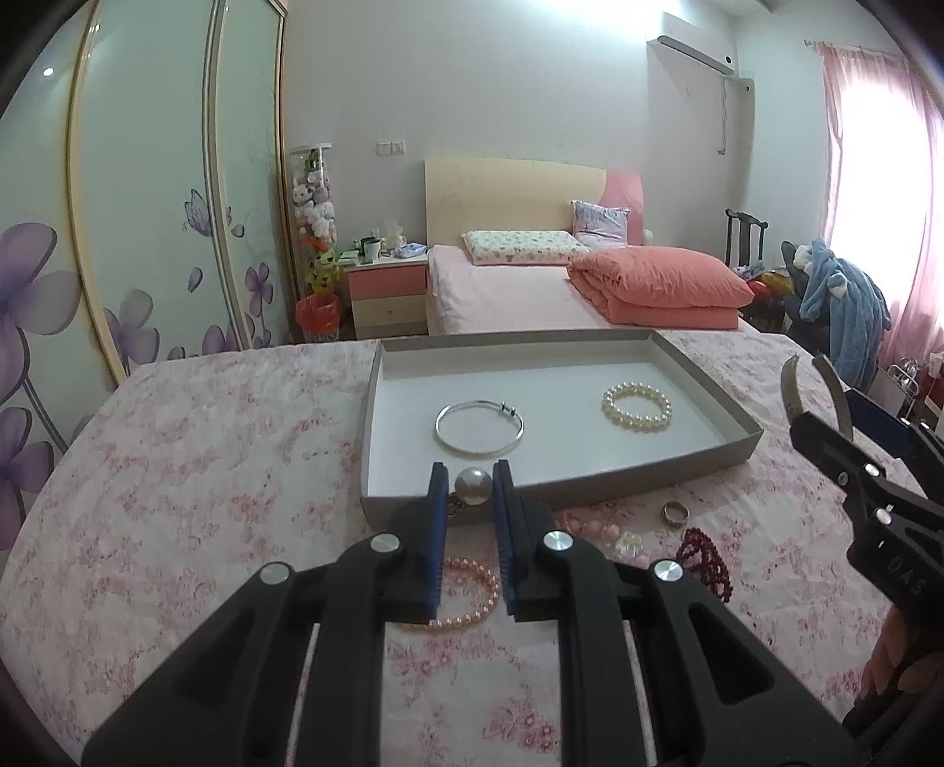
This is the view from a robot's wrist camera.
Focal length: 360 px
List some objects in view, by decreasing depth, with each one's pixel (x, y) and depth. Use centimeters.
- pink nightstand: [387, 294]; 193.8 cm
- pink folded quilt: [665, 287]; 114.1 cm
- white pearl bracelet: [619, 417]; 30.6 cm
- gray white tray: [569, 454]; 27.4 cm
- silver ring: [675, 514]; 22.0 cm
- pink pearl bracelet: [486, 575]; 18.9 cm

